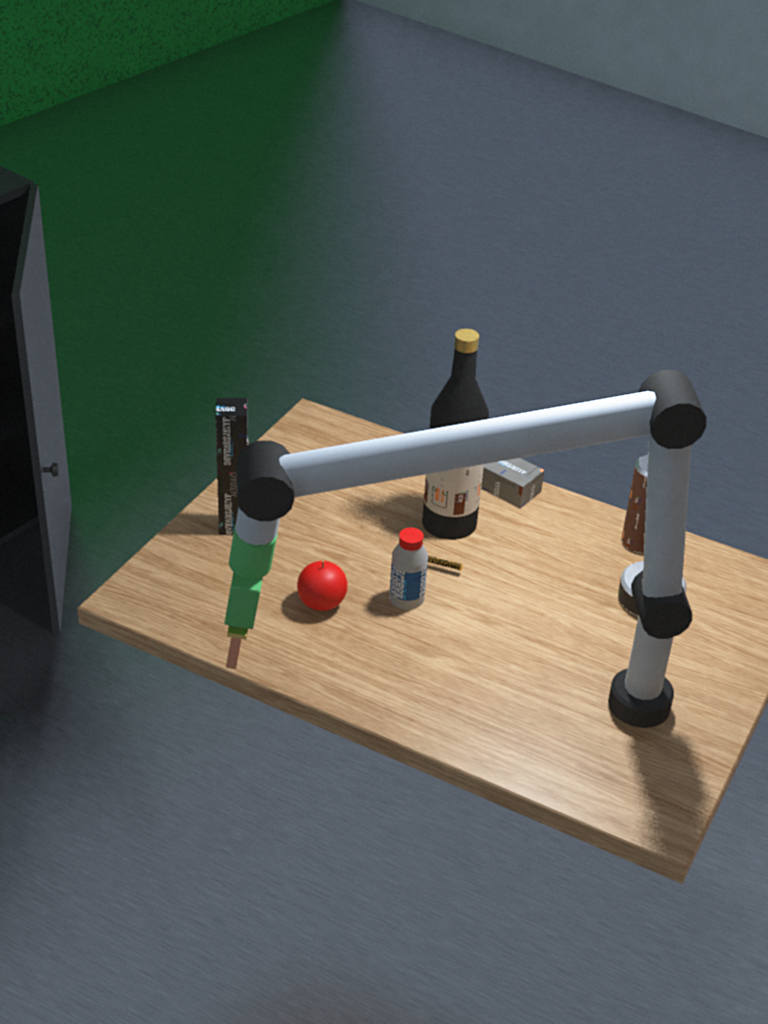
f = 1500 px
Checking: how far is the bottle near (461, 486) from the box near (513, 481) (feet)? About 0.4 ft
What distance is the spot at pixel (290, 490) from the camera at (feet)? About 4.9 ft
Looking at this photo, what's the depth of the bottle near (461, 486) (feet)? About 6.5 ft
Is the box near (513, 481) nearer than 9 ft to the camera or not? Write 1 for yes and 0 for no. 1
Pick the farther one: the spot at pixel (557, 370) or the spot at pixel (447, 513). The spot at pixel (557, 370)
I'd like to know which is nearer the camera: the spot at pixel (275, 507) or the spot at pixel (619, 679). The spot at pixel (275, 507)
From the camera, how far is the spot at pixel (765, 733) (feet)? About 9.5 ft
